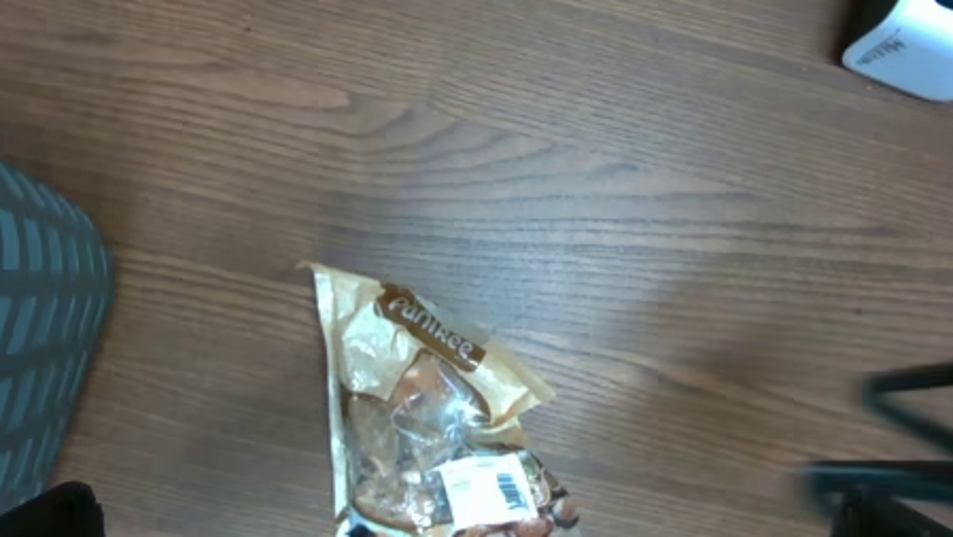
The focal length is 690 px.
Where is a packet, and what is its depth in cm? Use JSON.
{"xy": [451, 501], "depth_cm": 42.6}
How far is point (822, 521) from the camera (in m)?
0.45
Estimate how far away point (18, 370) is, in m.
0.29
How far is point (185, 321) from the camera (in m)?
0.41
